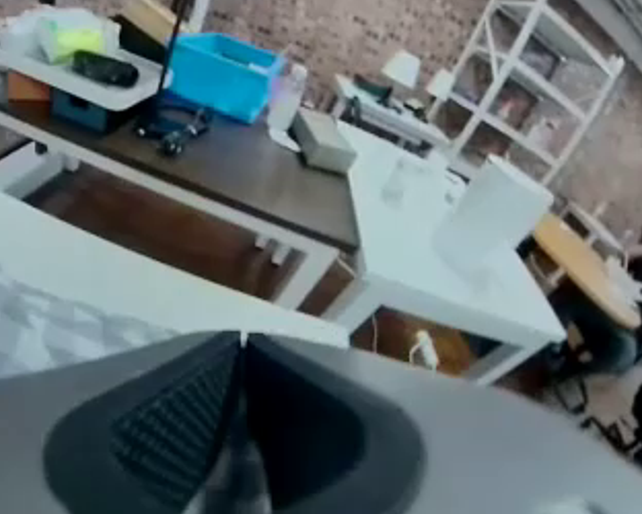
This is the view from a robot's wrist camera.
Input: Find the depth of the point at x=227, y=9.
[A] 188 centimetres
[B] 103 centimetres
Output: [A] 188 centimetres
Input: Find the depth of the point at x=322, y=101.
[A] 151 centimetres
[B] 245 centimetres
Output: [B] 245 centimetres
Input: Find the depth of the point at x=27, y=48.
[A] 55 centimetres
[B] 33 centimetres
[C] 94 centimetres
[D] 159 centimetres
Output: [B] 33 centimetres
